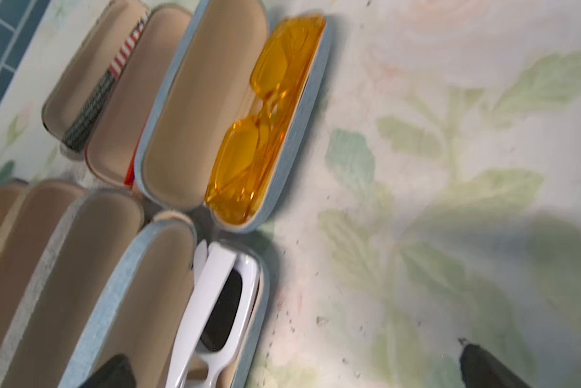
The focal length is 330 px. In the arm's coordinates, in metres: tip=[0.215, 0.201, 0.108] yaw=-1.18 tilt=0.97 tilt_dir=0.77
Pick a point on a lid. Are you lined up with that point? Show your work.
Lid: at (206, 96)
Where the gripper would land if lowered vertically: (380, 347)
Gap right in the picture ≈ -0.091 m
Gap up in the picture ≈ 0.144 m
Picture right, in the arm's axes = (cos(yaw), sin(yaw)) = (cos(-1.18), sin(-1.18)) = (0.381, -0.925)
Picture up, in the arm's axes = (-sin(yaw), cos(yaw)) = (0.925, 0.381)
Move = gap right × picture right + gap up × picture up = -0.091 × (0.381, -0.925) + 0.144 × (0.925, 0.381) = (0.099, 0.139) m
New position = tip + move = (0.215, 0.201) + (0.099, 0.139) = (0.314, 0.340) m
Length of the move = √(0.099² + 0.139²) = 0.171 m
Lined up (within 0.02 m)? 0.171 ≥ 0.02, so no
